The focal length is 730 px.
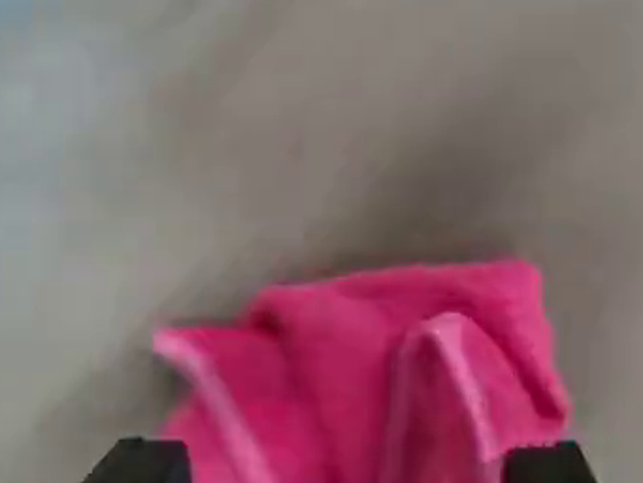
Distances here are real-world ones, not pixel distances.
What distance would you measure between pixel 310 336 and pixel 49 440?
0.078m

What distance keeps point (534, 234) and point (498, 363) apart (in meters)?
0.044

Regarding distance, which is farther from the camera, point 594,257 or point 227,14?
point 594,257

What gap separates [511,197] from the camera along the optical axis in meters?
0.216

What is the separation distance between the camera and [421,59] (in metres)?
0.205

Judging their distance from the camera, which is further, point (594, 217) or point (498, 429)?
point (594, 217)

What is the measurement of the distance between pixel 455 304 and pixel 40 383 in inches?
4.59

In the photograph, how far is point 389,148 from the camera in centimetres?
20.9

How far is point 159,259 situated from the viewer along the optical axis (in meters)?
0.207

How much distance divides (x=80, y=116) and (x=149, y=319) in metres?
0.058

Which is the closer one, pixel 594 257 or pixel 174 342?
pixel 174 342

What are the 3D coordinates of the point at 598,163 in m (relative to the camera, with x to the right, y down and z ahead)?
(0.086, -0.024, 0.217)

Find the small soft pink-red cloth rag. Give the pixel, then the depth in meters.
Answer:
[364,455], 0.206 meters

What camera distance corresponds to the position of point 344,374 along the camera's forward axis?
0.204 meters

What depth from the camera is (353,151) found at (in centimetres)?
20.8

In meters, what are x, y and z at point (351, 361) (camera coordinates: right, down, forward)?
(0.009, 0.033, 0.204)

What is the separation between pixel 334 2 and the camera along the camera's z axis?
0.200m

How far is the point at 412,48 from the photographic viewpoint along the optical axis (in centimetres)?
20.5
